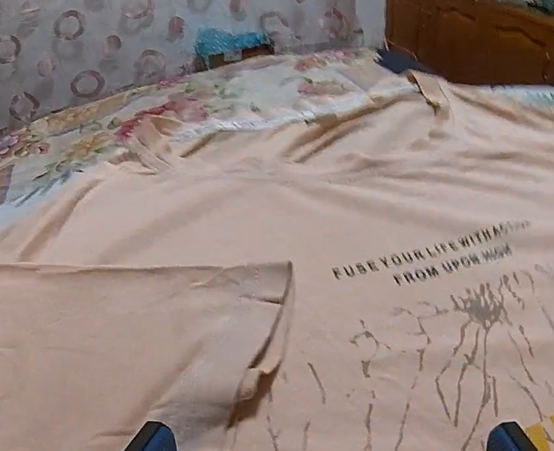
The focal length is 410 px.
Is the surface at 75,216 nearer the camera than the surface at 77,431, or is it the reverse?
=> the surface at 77,431
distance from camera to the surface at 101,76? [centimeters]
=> 177.8 cm
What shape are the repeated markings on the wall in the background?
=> Rings, or circles
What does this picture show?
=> A peach T-shirt with dark lettering and a branching print lies partly folded on a floral-patterned cloth, with a ring-patterned wall and brown wooden panelling behind.
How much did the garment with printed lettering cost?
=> Can't tell from the photo
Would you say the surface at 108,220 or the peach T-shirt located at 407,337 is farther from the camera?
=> the surface at 108,220
